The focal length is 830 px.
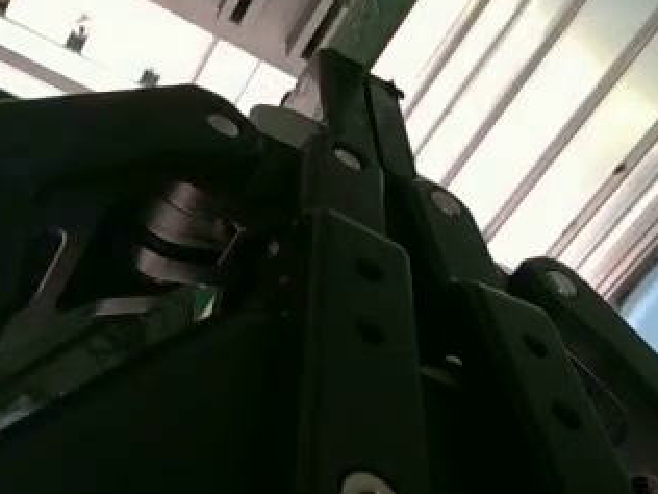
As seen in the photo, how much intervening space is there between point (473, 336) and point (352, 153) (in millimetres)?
40

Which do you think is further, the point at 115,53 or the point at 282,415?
the point at 115,53

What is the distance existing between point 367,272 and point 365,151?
0.143 ft

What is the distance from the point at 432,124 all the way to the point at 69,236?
33.9 centimetres

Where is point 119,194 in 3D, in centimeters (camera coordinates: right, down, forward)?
(-2.6, -0.7, 10.2)

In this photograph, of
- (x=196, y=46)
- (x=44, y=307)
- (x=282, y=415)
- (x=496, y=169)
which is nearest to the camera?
(x=282, y=415)

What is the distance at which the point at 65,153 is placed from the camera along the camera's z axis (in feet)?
0.308

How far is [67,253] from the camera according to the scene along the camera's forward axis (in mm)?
100

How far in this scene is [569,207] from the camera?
0.451m

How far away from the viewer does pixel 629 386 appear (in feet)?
0.372

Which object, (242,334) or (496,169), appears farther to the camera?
(496,169)

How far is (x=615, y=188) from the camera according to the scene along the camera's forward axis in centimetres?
44.6

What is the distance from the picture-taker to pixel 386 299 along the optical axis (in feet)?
0.309

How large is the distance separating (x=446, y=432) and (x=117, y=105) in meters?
0.058

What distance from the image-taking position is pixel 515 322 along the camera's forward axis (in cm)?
10.2

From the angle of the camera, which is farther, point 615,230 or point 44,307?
point 615,230

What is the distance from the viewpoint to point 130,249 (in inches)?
4.37

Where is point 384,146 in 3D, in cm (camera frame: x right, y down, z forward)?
(0.9, -1.7, 14.3)

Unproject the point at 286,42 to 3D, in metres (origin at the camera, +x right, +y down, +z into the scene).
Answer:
(-0.020, -0.097, 0.384)

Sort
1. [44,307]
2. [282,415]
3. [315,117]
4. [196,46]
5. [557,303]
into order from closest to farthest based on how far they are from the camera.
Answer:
[282,415], [44,307], [557,303], [315,117], [196,46]

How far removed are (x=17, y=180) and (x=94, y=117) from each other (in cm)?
1.9

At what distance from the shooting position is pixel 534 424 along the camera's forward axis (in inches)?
3.38

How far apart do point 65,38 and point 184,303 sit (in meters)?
0.313
